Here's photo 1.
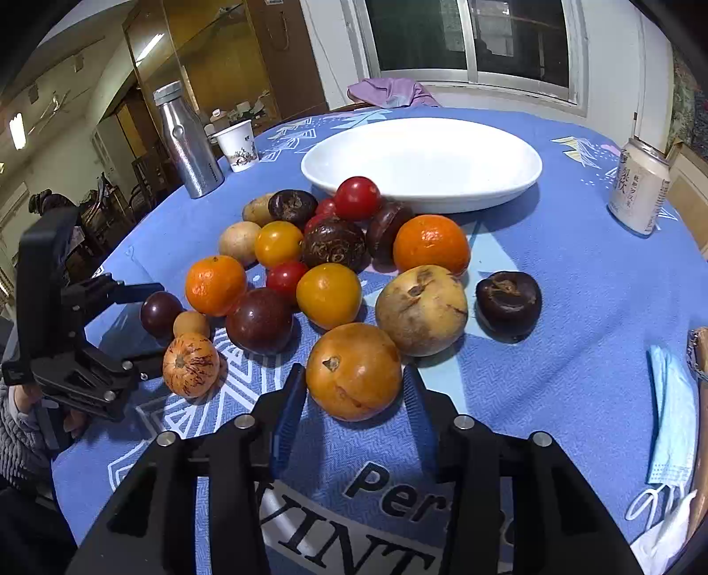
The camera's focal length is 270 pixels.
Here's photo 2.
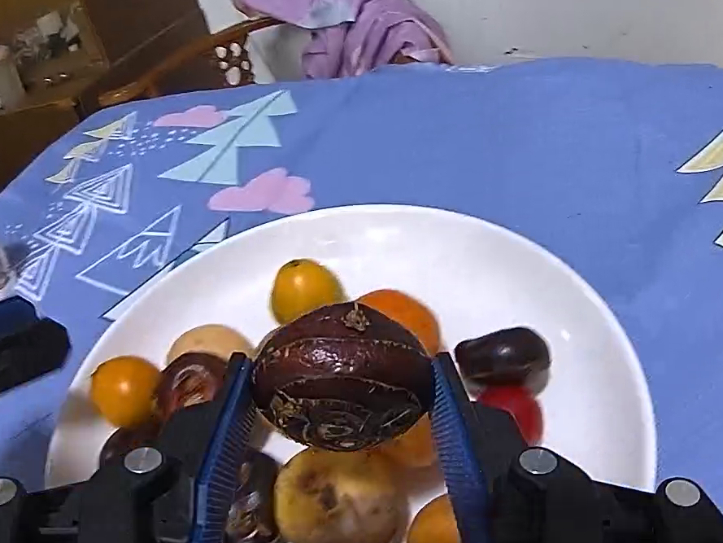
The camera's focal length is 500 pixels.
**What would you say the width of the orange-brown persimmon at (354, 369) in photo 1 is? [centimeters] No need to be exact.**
4

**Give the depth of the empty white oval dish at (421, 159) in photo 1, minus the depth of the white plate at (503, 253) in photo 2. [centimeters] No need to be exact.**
5

